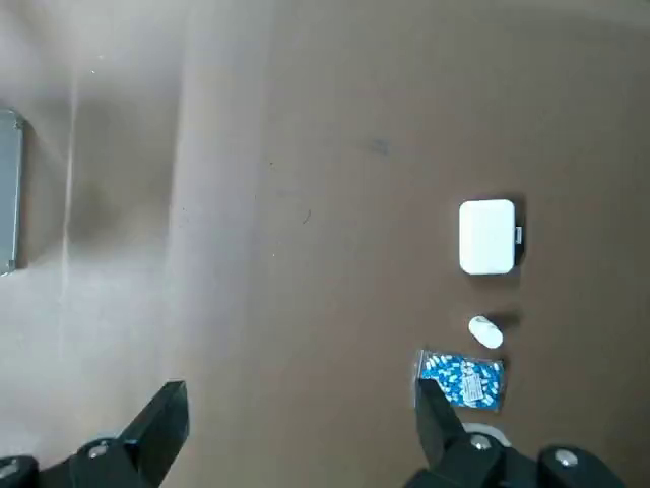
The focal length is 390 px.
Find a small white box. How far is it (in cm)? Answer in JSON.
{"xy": [489, 228], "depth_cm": 56.8}
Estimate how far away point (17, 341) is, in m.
0.642
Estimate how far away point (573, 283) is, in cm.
60.7
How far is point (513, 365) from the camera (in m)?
0.626
